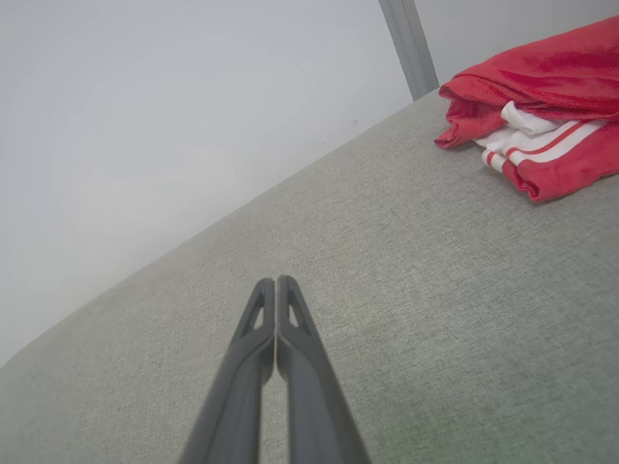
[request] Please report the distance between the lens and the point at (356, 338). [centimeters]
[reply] Approximately 20.1 centimeters
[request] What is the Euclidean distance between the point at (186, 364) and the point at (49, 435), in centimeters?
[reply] Approximately 18.9 centimeters
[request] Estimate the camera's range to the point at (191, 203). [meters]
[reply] Approximately 0.567 meters
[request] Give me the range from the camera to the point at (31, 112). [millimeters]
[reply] Approximately 429 millimeters
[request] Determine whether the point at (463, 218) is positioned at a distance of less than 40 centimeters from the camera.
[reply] Yes
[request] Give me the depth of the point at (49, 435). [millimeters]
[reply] Approximately 282 millimeters
